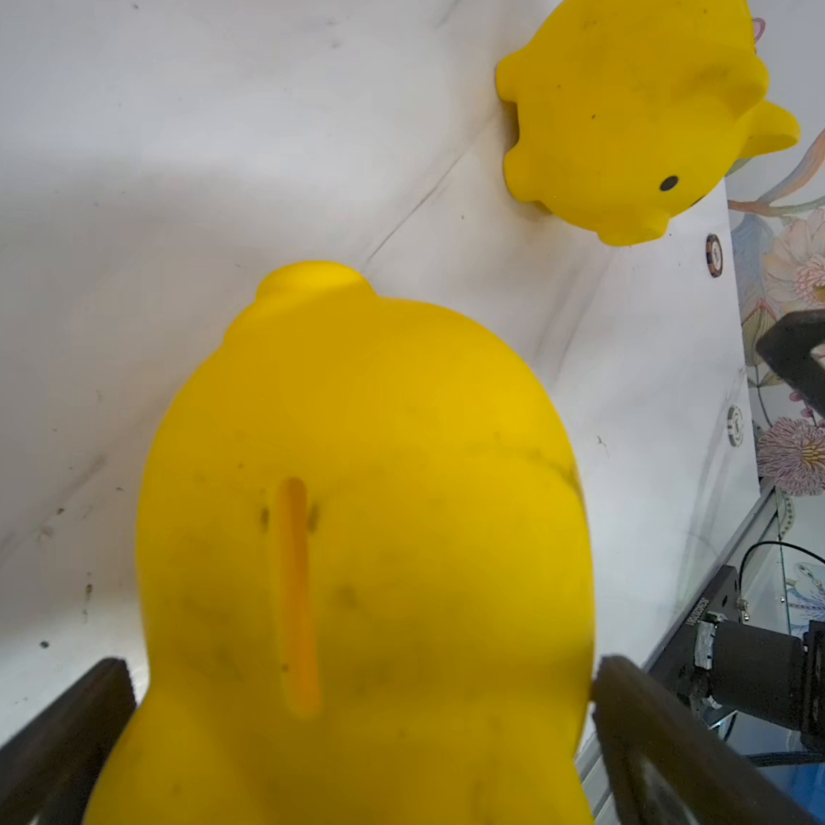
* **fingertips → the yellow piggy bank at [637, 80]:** 0.237 metres
